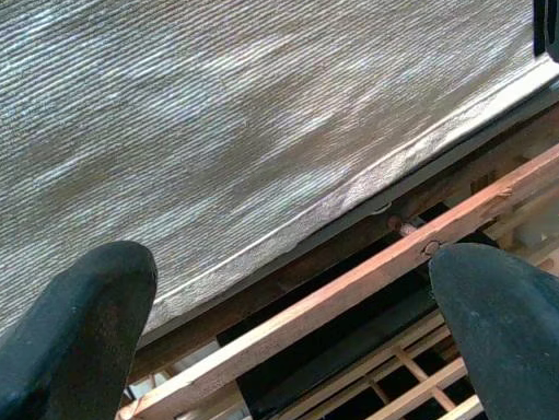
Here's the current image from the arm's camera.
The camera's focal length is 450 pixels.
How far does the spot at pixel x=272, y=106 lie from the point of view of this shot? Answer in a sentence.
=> The camera's distance to the spot at pixel x=272, y=106 comes out to 179 mm.
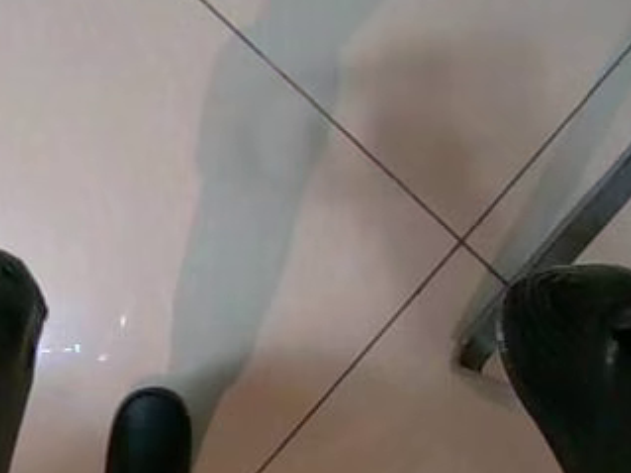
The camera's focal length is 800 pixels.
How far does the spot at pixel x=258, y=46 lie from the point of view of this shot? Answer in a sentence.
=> The camera's distance to the spot at pixel x=258, y=46 comes out to 700 mm.
